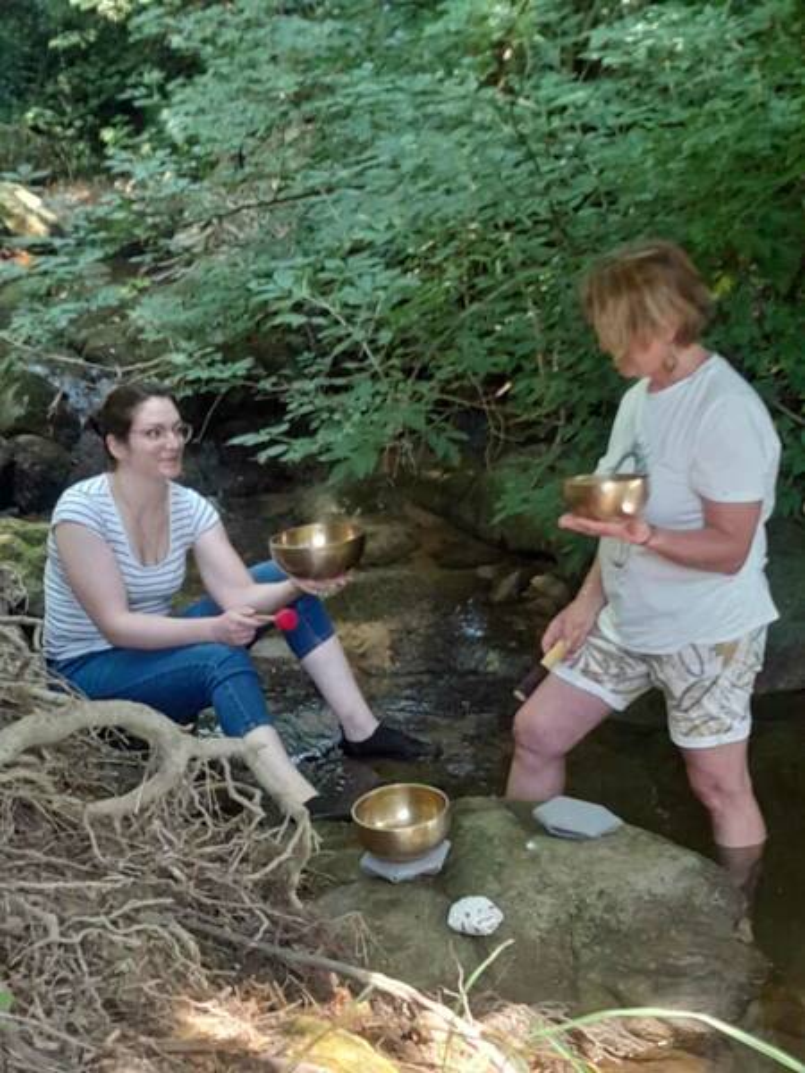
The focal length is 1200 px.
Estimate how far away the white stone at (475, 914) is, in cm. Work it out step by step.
Edge pixels: (447, 916), (503, 916)
Real size ~ 11.7 cm
Apparent size = 503 - 447 = 56 px
Depth = focal length * real size / apparent size = 1200 * 11.7 / 56 = 250.7 cm
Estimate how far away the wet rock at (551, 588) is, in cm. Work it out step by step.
Edge pixels: (530, 580), (567, 599)
Real size ~ 17.2 cm
Apparent size = sqrt((567 - 530)**2 + (599 - 580)**2) = 42 px
Depth = focal length * real size / apparent size = 1200 * 17.2 / 42 = 491.4 cm
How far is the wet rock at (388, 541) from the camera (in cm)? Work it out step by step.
Edge pixels: (365, 543), (415, 543)
Real size ~ 23.1 cm
Apparent size = 415 - 365 = 50 px
Depth = focal length * real size / apparent size = 1200 * 23.1 / 50 = 554.4 cm
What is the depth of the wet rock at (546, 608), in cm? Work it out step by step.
Edge pixels: (530, 599), (555, 616)
Real size ~ 11.8 cm
Apparent size = sqrt((555 - 530)**2 + (616 - 599)**2) = 30 px
Depth = focal length * real size / apparent size = 1200 * 11.8 / 30 = 472.0 cm
